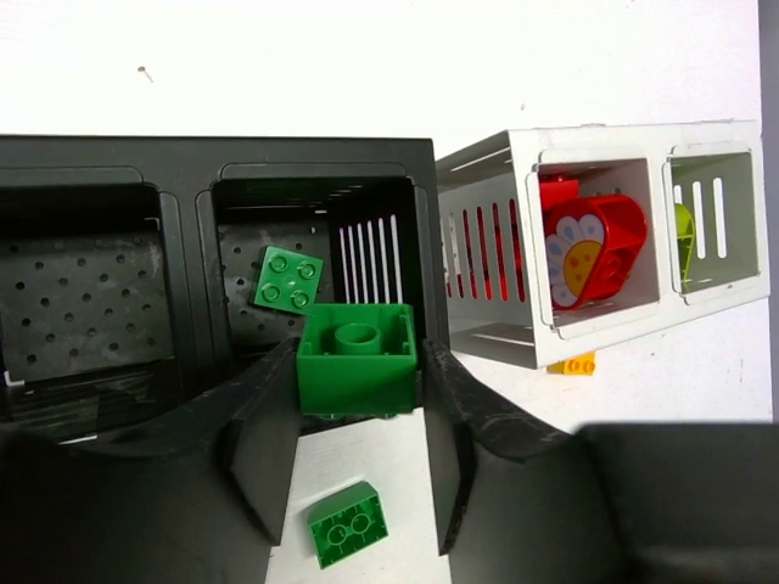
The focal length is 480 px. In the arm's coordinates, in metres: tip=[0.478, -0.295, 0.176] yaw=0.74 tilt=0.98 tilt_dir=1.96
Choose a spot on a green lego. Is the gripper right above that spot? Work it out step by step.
Green lego: at (358, 361)
Going straight down, the gripper lands at: (363, 350)
Offset right in the picture ≈ -0.007 m
Offset up in the picture ≈ -0.002 m
Picture right, in the arm's axes = (cos(yaw), sin(yaw)) = (cos(0.74), sin(0.74)) = (0.738, 0.674)
Picture up, in the arm's axes = (-sin(yaw), cos(yaw)) = (-0.674, 0.738)
Move = offset right × picture right + offset up × picture up = -0.007 × (0.738, 0.674) + (-0.002) × (-0.674, 0.738) = (-0.004, -0.006) m
Goal = tip + move = (0.478, -0.295) + (-0.004, -0.006) = (0.474, -0.301) m
Distance to move = √((-0.004)² + (-0.006)²) = 0.007 m
Lined up (within 0.02 m)? 0.007 < 0.02, so yes
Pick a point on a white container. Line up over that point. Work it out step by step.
White container: at (488, 257)
Going straight down, the gripper lands at: (363, 350)
Offset right in the picture ≈ 0.099 m
Offset up in the picture ≈ 0.038 m
Picture right, in the arm's axes = (cos(yaw), sin(yaw)) = (cos(0.74), sin(0.74)) = (0.738, 0.674)
Picture up, in the arm's axes = (-sin(yaw), cos(yaw)) = (-0.674, 0.738)
Move = offset right × picture right + offset up × picture up = 0.099 × (0.738, 0.674) + 0.038 × (-0.674, 0.738) = (0.047, 0.095) m
Goal = tip + move = (0.478, -0.295) + (0.047, 0.095) = (0.525, -0.200) m
Distance to move = √(0.047² + 0.095²) = 0.106 m
Already lined up (within 0.02 m)? 0.106 ≥ 0.02, so no
